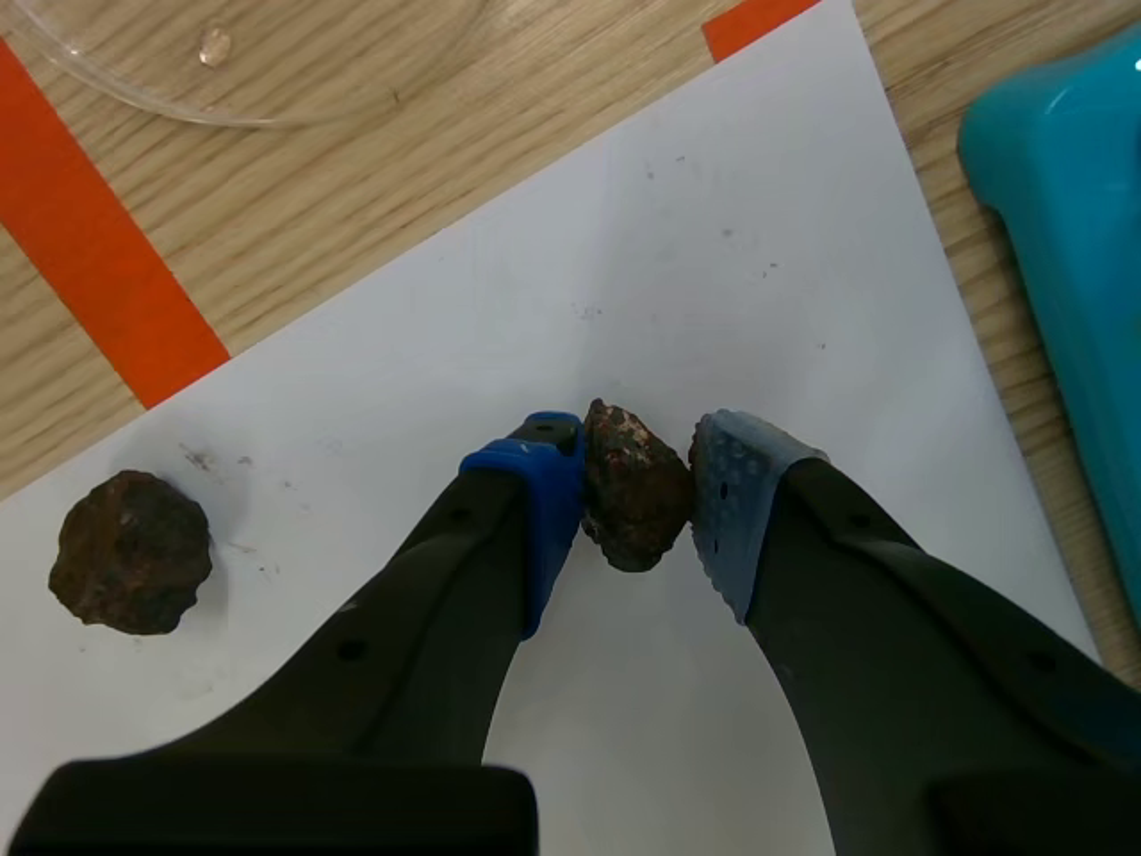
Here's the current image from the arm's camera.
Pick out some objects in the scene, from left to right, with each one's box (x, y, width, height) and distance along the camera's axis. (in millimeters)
orange tape strip: [0, 39, 228, 368]; 116 mm
white paper sheet: [0, 0, 1093, 856]; 118 mm
clear glass dish: [0, 0, 488, 127]; 109 mm
teal plastic container: [959, 25, 182, 599]; 101 mm

